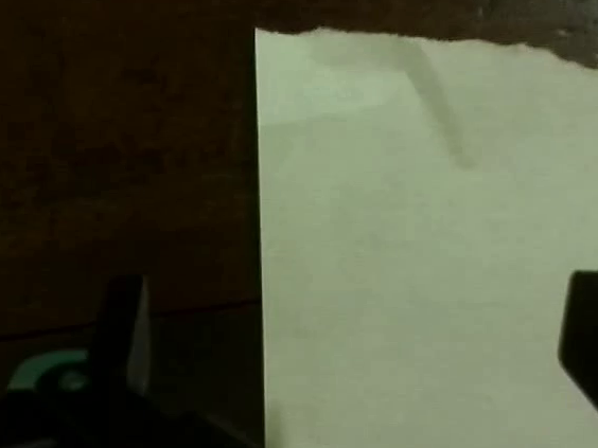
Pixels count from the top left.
Give the depth of the point at (361, 93) relative to the camera.
1. 15.8cm
2. 7.3cm
3. 34.2cm
4. 3.4cm
3
What's the z-distance of the point at (215, 347) from the camera?
1. 148.9cm
2. 17.5cm
3. 72.9cm
4. 35.7cm
4
What is the distance between the camera and the point at (315, 388)?
1. 35.2cm
2. 16.1cm
1
How far back from the lens is the point at (271, 28)?
1. 34.6cm
2. 107.0cm
3. 60.8cm
1
From where this photo was taken, how far away is the point at (16, 364)?
1. 37.0cm
2. 76.8cm
1
Range to the point at (191, 246)?
1. 35.6cm
2. 23.1cm
3. 15.0cm
1
